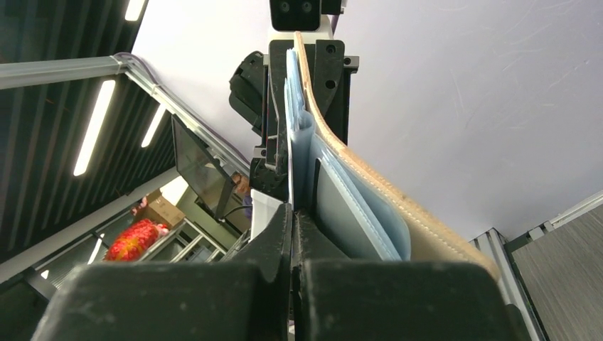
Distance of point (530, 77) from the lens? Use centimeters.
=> 53.2 centimeters
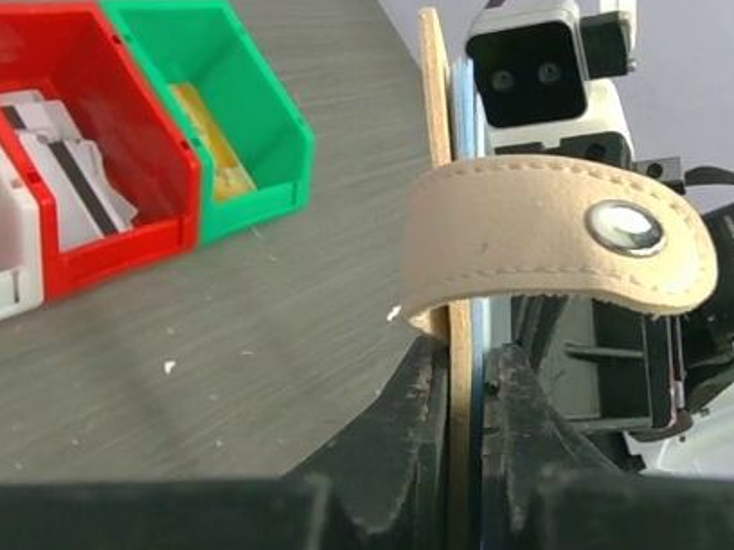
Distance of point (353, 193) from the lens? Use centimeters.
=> 76.8 centimeters
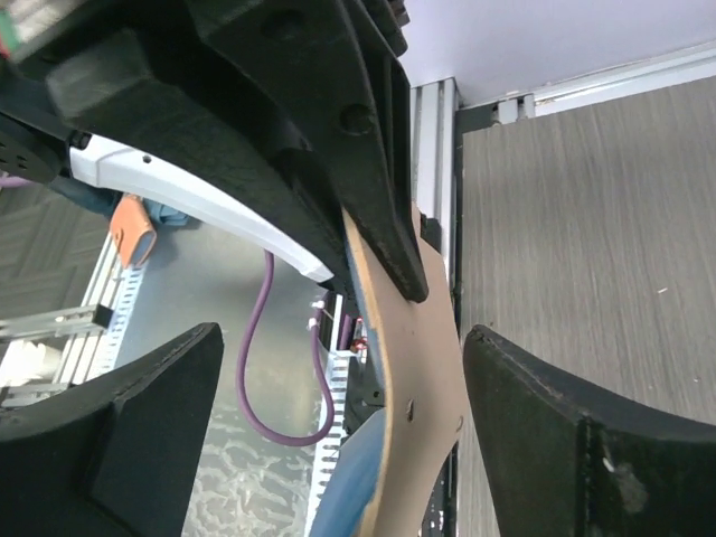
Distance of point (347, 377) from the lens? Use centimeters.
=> 47.9 centimeters
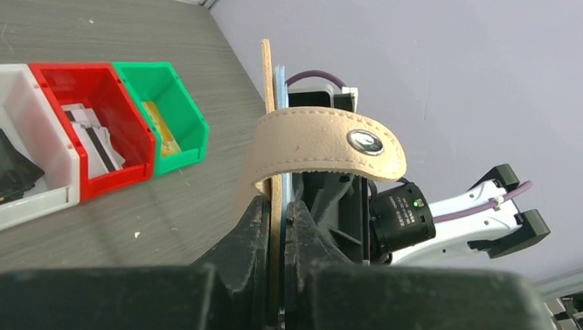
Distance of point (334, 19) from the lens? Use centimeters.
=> 88.9 centimeters
